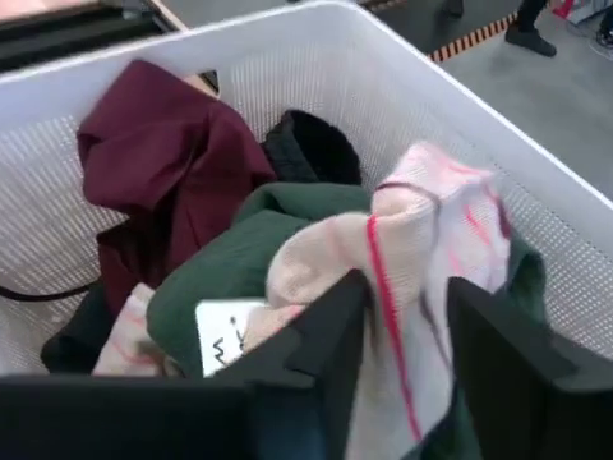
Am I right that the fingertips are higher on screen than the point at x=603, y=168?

no

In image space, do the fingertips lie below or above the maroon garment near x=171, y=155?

below

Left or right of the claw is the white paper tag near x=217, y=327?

left

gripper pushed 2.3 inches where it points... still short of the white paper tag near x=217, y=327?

no

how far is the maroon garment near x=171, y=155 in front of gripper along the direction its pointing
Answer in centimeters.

13.2

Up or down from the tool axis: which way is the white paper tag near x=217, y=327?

down

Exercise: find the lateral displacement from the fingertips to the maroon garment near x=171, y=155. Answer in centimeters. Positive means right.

-11.7

